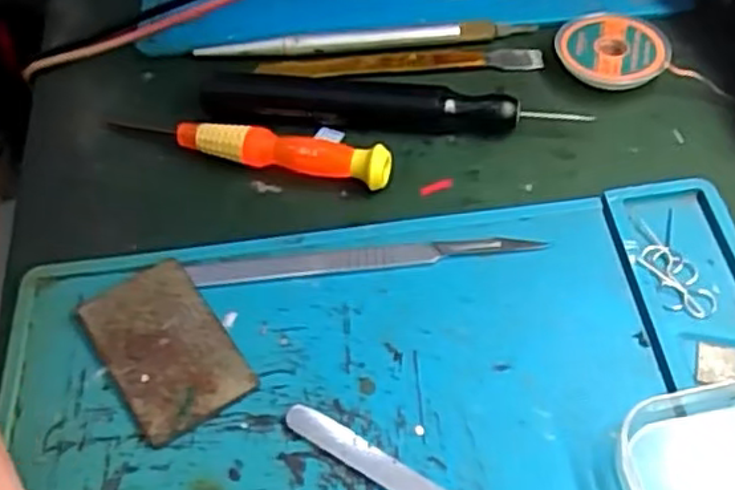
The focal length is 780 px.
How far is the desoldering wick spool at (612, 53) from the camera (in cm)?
32.3
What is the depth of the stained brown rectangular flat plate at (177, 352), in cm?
25.4
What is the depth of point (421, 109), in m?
0.299
